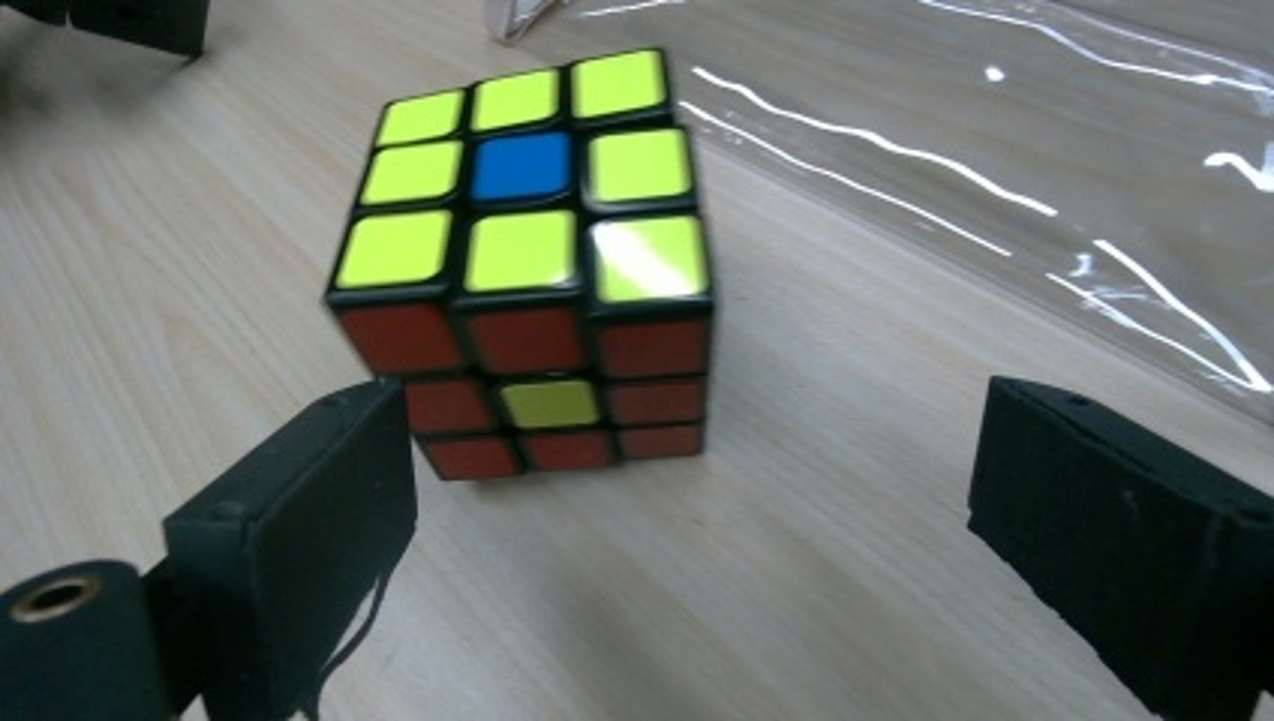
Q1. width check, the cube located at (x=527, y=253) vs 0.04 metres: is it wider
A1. Yes

